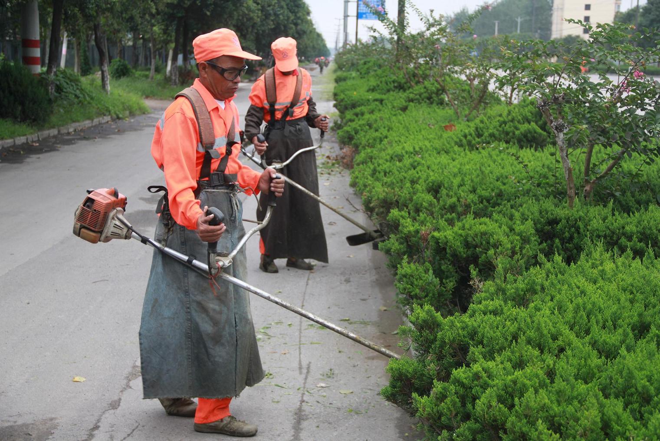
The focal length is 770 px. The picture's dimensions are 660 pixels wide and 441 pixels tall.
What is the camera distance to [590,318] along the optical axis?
3088 mm

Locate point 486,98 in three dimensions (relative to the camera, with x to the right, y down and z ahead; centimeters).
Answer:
(227, -177, 1119)

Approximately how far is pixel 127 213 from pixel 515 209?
214 inches

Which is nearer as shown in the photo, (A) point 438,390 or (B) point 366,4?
(A) point 438,390

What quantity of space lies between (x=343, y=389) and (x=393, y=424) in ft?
1.76

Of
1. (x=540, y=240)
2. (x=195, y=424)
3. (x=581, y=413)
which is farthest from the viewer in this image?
(x=540, y=240)

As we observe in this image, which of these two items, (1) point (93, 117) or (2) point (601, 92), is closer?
(2) point (601, 92)

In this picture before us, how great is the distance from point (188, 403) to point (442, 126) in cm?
632

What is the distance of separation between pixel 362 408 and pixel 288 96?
11.0ft

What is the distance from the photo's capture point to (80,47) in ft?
135

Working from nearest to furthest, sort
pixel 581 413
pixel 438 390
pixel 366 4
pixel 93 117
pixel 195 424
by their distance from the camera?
pixel 581 413, pixel 438 390, pixel 195 424, pixel 366 4, pixel 93 117

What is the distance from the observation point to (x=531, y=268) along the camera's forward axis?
12.8 ft

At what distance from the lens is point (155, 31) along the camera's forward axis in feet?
111

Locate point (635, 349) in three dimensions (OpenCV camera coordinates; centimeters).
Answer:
(111, 47, 279)

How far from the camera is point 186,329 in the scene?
146 inches

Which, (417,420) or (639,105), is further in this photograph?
(639,105)

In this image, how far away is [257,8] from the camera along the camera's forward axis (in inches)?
1458

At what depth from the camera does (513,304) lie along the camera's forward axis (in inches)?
137

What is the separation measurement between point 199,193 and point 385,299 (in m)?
2.98

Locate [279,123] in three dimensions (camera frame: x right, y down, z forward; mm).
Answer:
(-461, -883, 6984)

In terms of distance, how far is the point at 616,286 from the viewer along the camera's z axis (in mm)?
3447

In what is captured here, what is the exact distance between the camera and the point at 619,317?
311cm

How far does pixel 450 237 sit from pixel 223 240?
1.52 m
